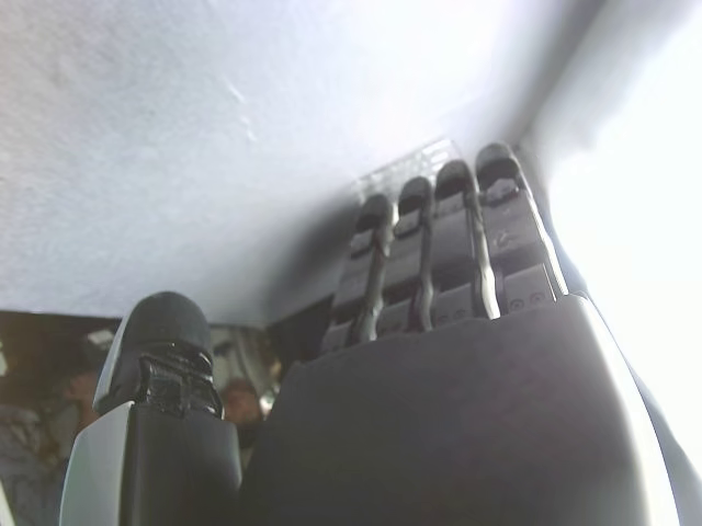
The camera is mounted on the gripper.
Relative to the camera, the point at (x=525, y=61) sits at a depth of 35.7 centimetres.
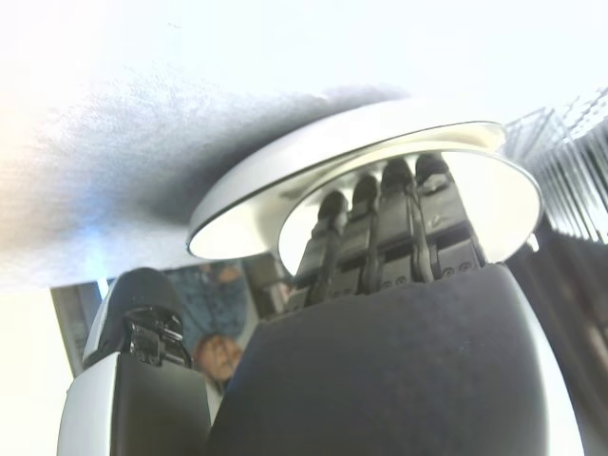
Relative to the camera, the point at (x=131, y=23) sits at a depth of 6.7 centimetres.
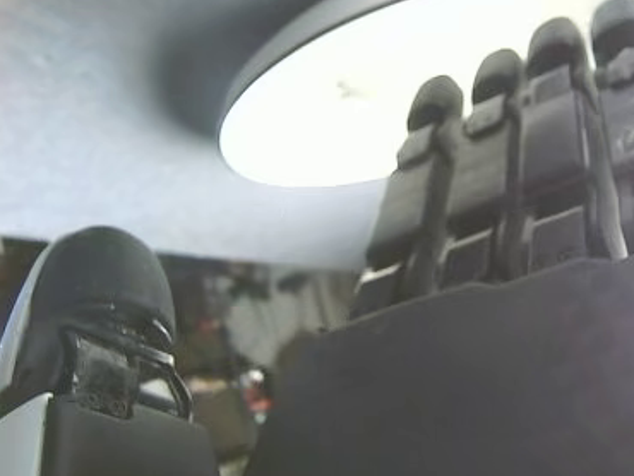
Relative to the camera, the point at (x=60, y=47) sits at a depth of 21.0 centimetres.
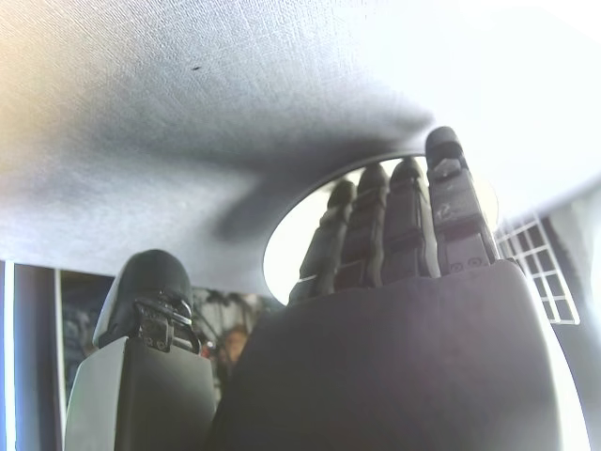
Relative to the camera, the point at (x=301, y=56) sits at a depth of 10.7 centimetres.
